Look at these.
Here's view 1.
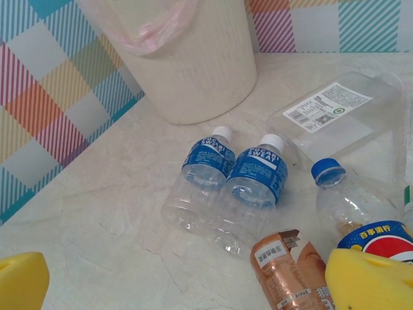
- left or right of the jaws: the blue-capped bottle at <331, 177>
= right
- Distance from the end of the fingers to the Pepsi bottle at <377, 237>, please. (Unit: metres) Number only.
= 0.197
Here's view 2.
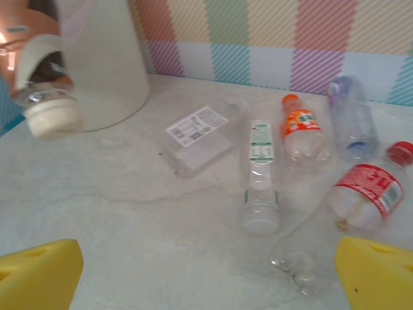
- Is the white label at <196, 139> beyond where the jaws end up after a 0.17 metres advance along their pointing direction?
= Yep
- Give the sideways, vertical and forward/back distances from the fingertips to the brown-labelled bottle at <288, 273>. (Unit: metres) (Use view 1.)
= 0.084 right; 0.108 down; 0.093 forward
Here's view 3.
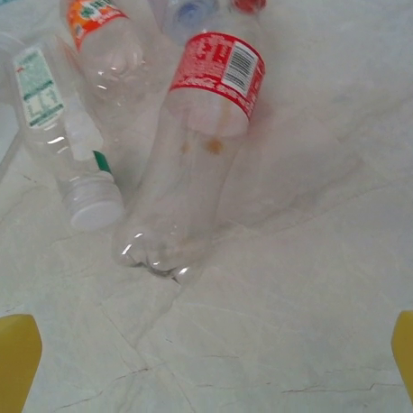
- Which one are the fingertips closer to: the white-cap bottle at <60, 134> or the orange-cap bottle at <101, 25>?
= white-cap bottle
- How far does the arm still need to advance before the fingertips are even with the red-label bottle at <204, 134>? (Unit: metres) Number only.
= 0.150
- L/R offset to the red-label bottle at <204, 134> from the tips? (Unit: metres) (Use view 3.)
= 0.005 left
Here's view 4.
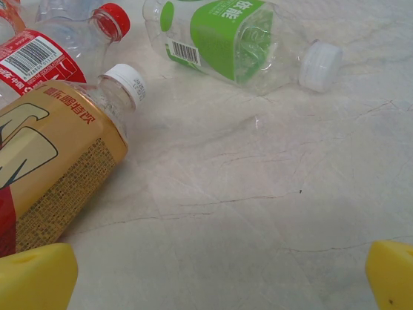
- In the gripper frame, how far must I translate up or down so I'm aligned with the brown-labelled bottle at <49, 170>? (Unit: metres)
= 0.001 up
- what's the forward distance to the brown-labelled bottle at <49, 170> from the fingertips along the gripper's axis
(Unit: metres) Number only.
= 0.052
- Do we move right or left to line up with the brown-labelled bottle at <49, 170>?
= left
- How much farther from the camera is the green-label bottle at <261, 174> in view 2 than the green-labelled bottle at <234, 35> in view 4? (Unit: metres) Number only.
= 0.117
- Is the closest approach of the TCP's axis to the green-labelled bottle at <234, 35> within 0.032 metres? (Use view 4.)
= Nope
